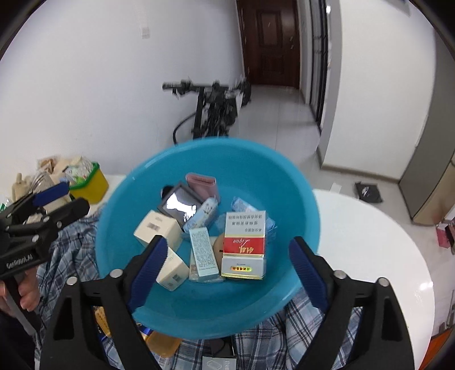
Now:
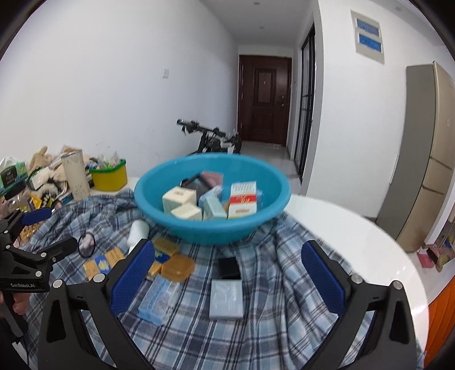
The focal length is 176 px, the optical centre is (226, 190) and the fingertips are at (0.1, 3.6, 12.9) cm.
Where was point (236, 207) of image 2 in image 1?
[232, 260]
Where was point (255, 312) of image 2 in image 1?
out of view
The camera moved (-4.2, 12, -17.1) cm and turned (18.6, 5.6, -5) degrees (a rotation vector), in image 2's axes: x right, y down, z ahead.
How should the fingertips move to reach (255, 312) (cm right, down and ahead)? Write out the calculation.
In image 1: out of view, so can't triangulate
Estimated depth ~ 18.6 cm
Right of the camera ~ 3.7 cm
Down from the camera ~ 15.9 cm
Offset = (right, down, depth) - fingertips = (3.7, 15.9, 18.6) - (0.1, 3.6, 12.9) = (3.6, 12.3, 5.7) cm
Between the fingers? no
